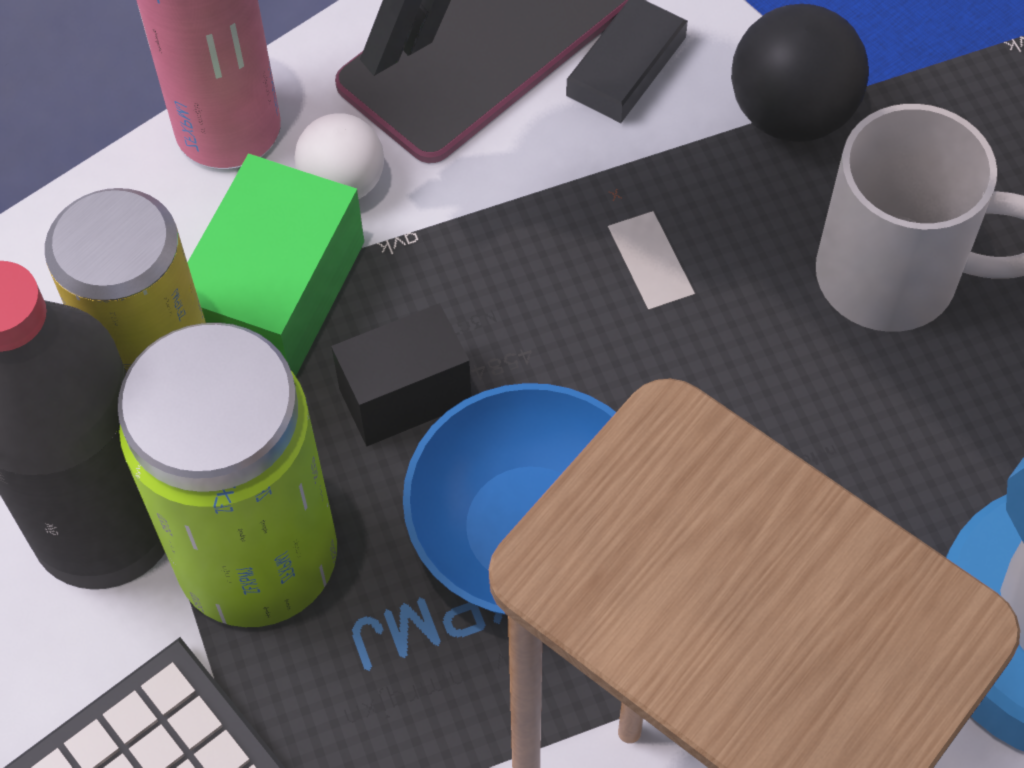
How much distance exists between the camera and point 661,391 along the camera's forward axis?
0.52 metres

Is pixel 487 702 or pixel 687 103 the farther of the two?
pixel 687 103

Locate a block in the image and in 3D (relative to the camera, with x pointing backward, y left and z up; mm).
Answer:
(626,58), at (-923, -57, 162)

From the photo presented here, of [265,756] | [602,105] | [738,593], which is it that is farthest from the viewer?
[602,105]

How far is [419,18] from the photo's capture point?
2.539 ft

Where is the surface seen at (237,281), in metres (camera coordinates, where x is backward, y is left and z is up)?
(-0.828, 0.123, 0.046)

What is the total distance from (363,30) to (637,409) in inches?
19.19

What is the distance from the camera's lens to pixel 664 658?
0.48 m

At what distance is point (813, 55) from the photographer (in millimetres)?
864

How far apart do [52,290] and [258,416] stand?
0.799 feet

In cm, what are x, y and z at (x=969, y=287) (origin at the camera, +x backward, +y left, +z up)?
(-87.6, -21.6, 4.6)

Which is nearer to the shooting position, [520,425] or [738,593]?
[738,593]

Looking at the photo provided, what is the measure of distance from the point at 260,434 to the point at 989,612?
0.950 feet

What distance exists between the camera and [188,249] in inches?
35.05

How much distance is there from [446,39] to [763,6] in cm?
122.0

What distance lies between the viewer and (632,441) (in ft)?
1.69

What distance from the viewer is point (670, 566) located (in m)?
0.50

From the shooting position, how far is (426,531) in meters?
0.79
